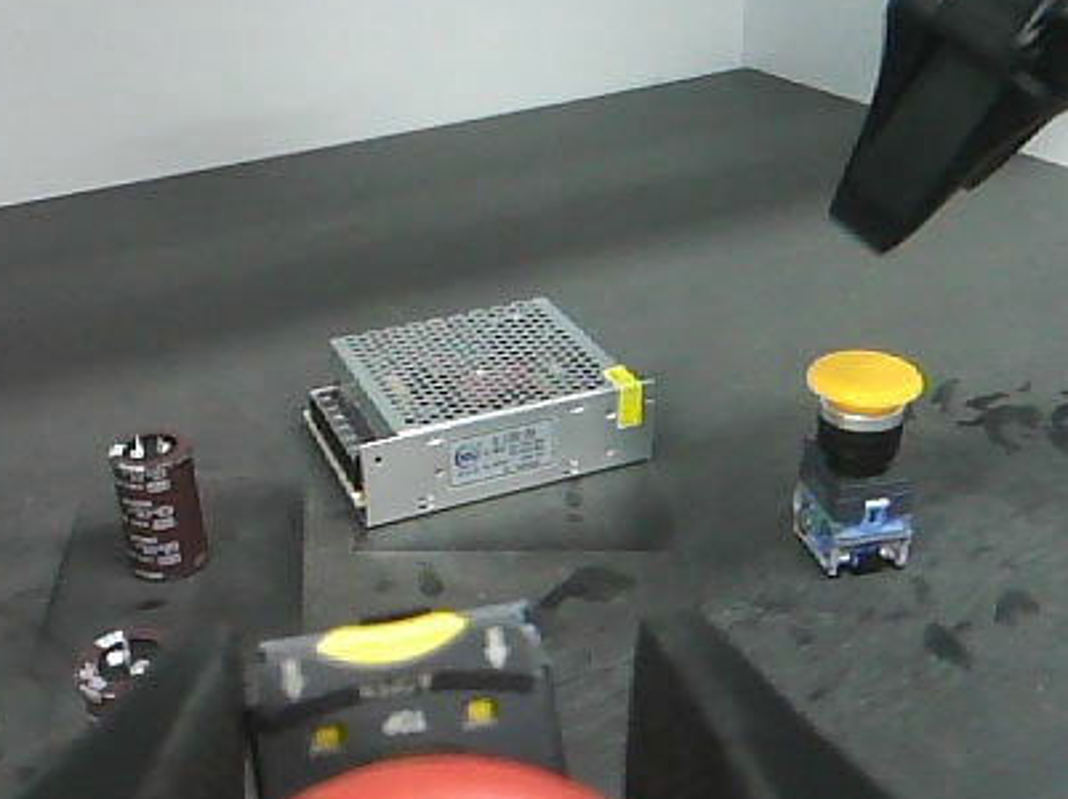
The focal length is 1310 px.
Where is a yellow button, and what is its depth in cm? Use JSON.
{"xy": [864, 382], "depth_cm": 46.6}
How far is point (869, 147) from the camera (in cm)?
38.1
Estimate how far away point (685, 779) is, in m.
0.104
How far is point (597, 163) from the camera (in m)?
0.933
